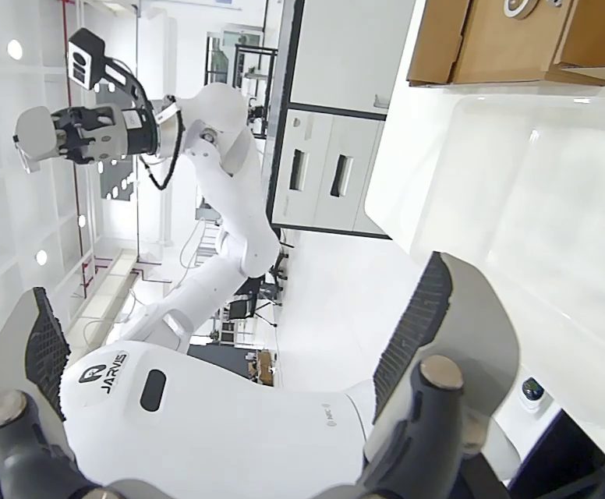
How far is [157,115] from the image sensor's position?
0.453 m

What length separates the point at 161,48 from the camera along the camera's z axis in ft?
19.282

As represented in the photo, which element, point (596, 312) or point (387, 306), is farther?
point (387, 306)

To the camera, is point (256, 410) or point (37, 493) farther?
point (256, 410)

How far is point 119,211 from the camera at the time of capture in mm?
6261

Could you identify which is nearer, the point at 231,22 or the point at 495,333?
the point at 495,333

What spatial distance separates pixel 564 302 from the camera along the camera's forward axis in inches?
15.80

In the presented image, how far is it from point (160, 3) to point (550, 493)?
7.073 metres

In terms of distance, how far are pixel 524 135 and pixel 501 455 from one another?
38.9cm

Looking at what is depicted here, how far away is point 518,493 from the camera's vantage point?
2.701 feet

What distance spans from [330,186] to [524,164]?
0.715 meters

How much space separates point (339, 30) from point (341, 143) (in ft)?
0.943

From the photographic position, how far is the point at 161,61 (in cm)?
595.0

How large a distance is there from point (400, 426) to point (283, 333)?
5238 millimetres

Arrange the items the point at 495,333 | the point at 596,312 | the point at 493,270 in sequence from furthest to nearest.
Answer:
1. the point at 493,270
2. the point at 596,312
3. the point at 495,333

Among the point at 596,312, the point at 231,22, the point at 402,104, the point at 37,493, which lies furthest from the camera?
the point at 231,22

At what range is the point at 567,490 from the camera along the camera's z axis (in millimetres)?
754

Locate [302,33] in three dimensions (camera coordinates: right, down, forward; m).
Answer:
(-0.010, -0.553, 0.987)

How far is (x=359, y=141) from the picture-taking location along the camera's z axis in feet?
3.715

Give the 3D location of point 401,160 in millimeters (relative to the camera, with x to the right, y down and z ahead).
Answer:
(193, -182, 817)

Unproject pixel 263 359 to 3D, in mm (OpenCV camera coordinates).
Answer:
(-599, 1504, 4974)

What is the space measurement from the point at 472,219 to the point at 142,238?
21.988 ft

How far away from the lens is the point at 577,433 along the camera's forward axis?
2.515 feet
